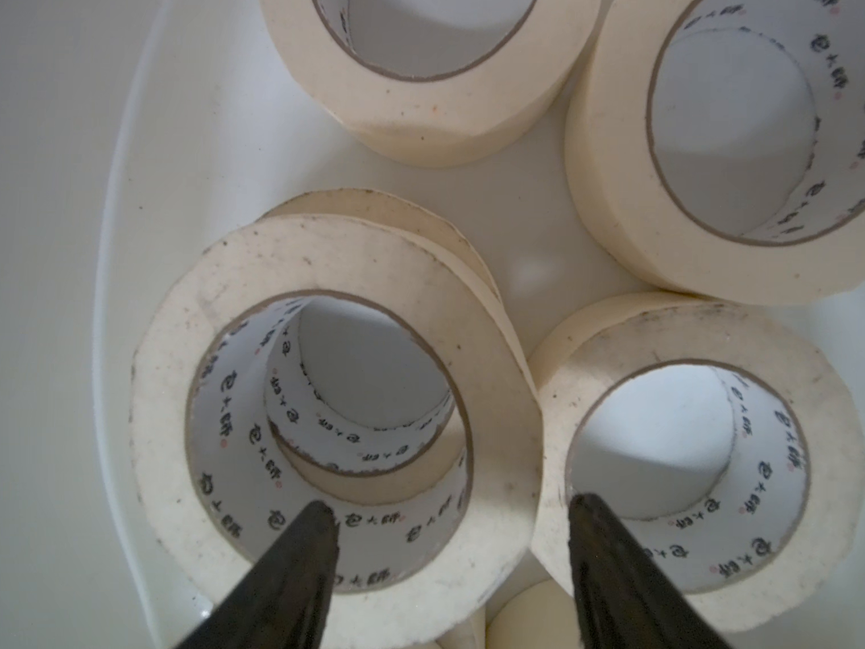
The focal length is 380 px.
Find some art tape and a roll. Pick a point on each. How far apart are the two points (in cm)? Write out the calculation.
Art tape: pixel (427, 551), depth ≈ 10.7 cm
Roll: pixel (753, 544), depth ≈ 14.1 cm
Difference across the image ≈ 12.0 cm
Depth difference = 14.1 - 10.7 = 3.4 cm
Distance = sqrt(difference across the image^2 + depth difference^2) = sqrt(12.0^2 + 3.4^2) = 12.5 cm
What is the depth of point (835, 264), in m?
0.126
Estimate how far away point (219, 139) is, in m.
0.170
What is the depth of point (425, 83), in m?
0.127
